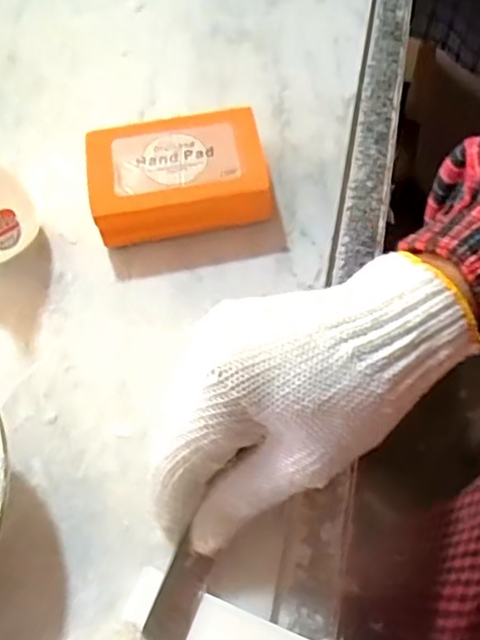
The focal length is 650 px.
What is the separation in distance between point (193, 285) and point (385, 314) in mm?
129

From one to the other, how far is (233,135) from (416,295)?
6.04 inches

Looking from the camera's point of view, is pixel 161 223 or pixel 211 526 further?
pixel 161 223

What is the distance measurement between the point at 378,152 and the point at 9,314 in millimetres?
232

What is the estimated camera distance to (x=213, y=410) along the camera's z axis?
0.23 m

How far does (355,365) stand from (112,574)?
0.453 feet

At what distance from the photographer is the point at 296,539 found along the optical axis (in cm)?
28.5

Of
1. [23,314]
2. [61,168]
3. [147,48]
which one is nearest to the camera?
[23,314]

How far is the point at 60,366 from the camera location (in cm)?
31.9

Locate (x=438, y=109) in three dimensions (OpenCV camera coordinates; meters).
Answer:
(0.376, -0.397, 1.209)

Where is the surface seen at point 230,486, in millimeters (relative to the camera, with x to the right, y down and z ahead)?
(-4, 65, 252)

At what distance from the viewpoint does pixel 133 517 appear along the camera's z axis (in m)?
0.29

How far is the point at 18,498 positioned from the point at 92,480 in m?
0.03

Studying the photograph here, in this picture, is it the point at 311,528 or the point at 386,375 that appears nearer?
the point at 386,375

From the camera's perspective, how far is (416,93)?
3.949 ft

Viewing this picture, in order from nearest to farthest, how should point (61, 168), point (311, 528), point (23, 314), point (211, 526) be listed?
point (211, 526) < point (311, 528) < point (23, 314) < point (61, 168)

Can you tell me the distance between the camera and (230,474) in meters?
0.25

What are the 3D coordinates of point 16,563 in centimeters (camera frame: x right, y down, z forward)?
(-9.7, 10.5, 28.3)

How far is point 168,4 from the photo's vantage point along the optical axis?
45.2 cm

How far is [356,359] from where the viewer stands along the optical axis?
0.766ft

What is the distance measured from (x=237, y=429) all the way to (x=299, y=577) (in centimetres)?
8.9

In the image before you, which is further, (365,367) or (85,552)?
(85,552)

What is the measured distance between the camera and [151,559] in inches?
10.82
